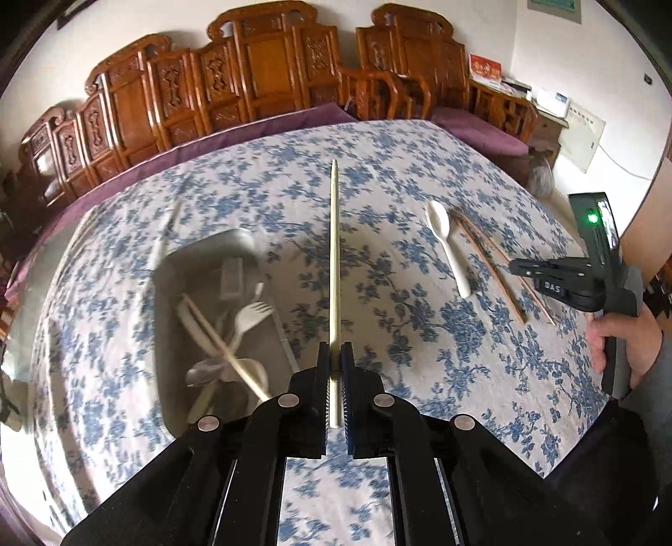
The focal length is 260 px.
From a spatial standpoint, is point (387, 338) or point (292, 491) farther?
point (387, 338)

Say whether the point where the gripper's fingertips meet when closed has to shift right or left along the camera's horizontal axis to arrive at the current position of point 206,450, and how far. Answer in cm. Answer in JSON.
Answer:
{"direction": "left", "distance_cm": 3.4}

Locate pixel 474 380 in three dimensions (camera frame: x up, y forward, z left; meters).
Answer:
(-0.093, 0.216, -0.137)

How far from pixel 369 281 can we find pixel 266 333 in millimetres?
127

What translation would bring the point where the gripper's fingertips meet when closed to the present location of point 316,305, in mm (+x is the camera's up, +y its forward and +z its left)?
(14, 143, 20)

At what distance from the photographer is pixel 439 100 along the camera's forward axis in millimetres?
1122

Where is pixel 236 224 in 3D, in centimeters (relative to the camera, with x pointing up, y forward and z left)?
(9.1, 35.7, 14.8)

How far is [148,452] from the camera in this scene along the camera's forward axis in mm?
169

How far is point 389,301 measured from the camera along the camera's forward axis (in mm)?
273

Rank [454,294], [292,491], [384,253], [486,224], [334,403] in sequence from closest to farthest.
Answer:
[334,403] < [292,491] < [454,294] < [384,253] < [486,224]

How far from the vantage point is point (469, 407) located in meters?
0.20

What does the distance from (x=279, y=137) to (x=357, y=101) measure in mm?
577

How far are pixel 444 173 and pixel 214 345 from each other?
478mm

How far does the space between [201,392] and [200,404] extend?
0.48 inches

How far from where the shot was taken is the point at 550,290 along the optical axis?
0.19m

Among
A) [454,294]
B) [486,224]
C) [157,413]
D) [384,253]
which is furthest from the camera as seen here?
[486,224]

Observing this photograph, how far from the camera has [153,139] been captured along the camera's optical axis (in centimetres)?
87.1

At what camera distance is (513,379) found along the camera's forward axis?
0.21 metres

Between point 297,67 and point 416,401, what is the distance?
1336 millimetres

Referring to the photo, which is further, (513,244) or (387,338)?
(513,244)

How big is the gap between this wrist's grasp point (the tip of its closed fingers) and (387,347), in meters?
0.12

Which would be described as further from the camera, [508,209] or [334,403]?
[508,209]

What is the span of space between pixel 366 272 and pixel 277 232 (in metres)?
0.14

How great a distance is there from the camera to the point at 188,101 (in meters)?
0.82

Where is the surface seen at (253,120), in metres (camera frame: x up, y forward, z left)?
(0.786, 1.003, 0.393)

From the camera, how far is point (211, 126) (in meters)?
0.95

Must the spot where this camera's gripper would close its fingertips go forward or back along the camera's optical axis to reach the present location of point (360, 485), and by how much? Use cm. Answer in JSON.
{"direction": "forward", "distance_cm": 3.6}
